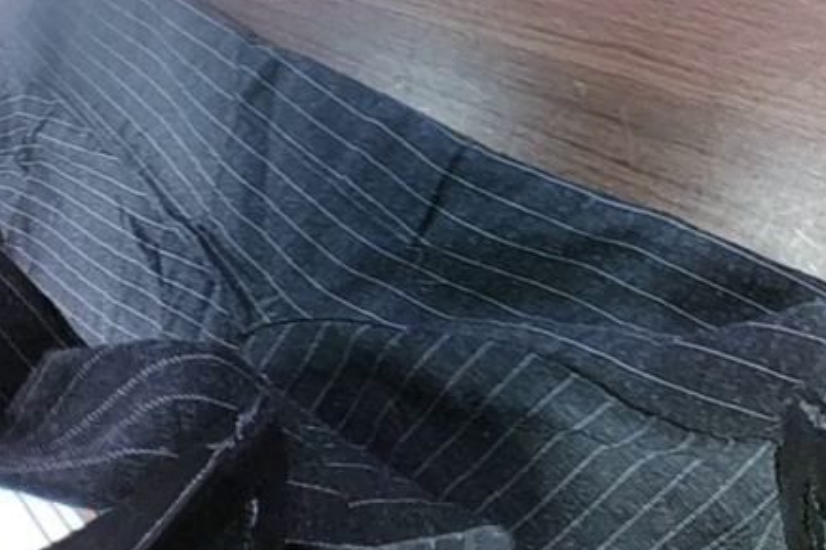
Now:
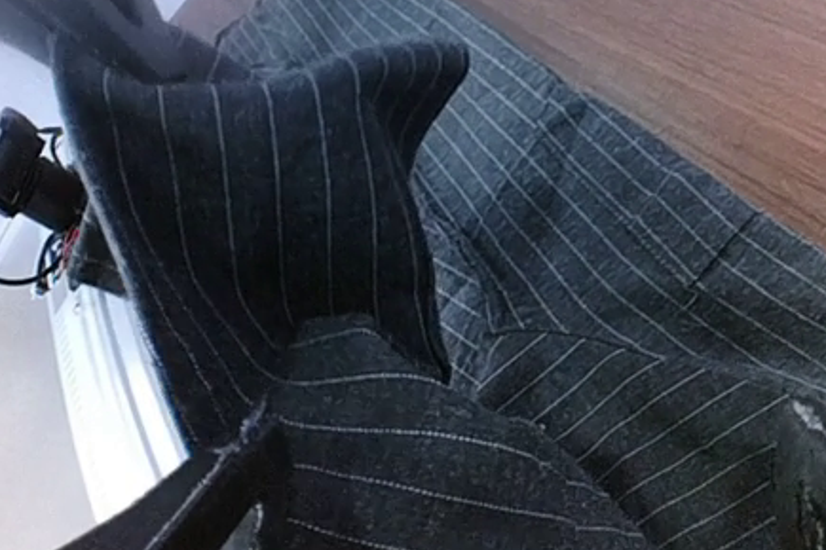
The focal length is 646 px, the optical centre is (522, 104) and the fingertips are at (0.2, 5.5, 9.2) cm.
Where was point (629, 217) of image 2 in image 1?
[338, 178]
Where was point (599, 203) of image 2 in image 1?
[307, 170]
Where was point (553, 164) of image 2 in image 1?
[258, 136]
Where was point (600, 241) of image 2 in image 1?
[318, 212]
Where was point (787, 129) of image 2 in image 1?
[497, 35]
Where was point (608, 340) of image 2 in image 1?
[350, 317]
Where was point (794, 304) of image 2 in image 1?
[528, 242]
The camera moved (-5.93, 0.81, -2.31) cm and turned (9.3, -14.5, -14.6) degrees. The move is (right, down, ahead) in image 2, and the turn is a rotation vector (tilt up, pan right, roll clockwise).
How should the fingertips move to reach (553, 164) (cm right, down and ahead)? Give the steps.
Match in image 1: (258, 136)
Lens distortion: too large to triangulate
Depth by eye ≈ 27.6 cm
Right of the camera = (x − centre x) × depth ÷ focal length = (553 − 522) × 27.6 ÷ 646 = 1.3 cm
Down from the camera = (y − centre y) × depth ÷ focal length = (164 − 104) × 27.6 ÷ 646 = 2.6 cm
Offset = (right, down, depth) − fingertips = (1.3, 2.6, 27.6) − (0.2, 5.5, 9.2) = (1.1, -2.9, 18.4) cm
Between the fingers? no
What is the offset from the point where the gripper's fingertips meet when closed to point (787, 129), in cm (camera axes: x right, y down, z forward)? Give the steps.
Match in image 1: (497, 35)
Lens distortion: too large to triangulate
Depth by eye ≈ 25.5 cm
Right of the camera ≈ 11.1 cm
Down from the camera ≈ 1.1 cm
Offset = (right, down, depth) − fingertips = (11.1, 1.1, 25.5) − (0.2, 5.5, 9.2) = (10.9, -4.4, 16.3) cm
Between the fingers? no
